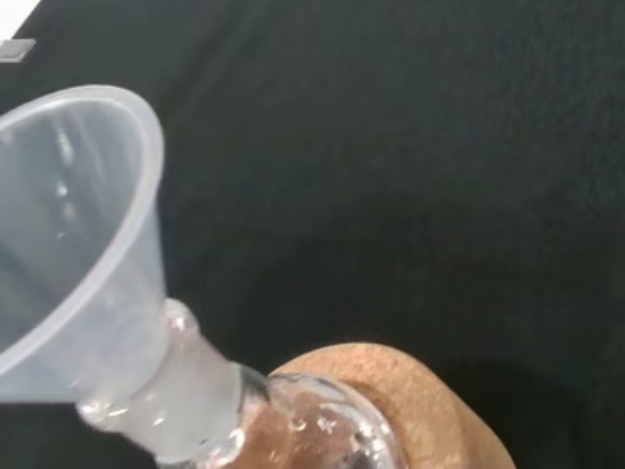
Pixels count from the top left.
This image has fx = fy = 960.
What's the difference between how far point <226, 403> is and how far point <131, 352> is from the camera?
29 mm

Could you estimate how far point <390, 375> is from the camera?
224 mm

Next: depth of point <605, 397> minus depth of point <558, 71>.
-76 mm

